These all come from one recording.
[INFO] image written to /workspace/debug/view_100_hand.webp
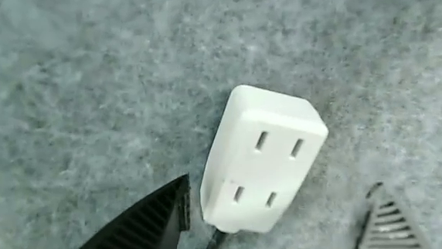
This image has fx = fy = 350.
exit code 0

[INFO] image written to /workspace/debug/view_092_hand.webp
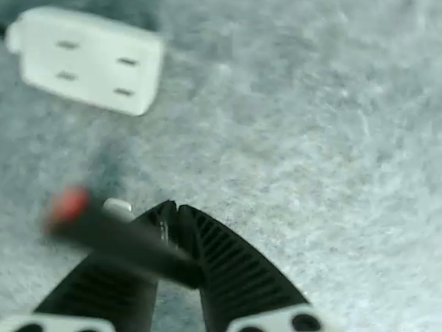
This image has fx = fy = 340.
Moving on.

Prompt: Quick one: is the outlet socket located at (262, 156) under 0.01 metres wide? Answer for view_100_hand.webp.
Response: no

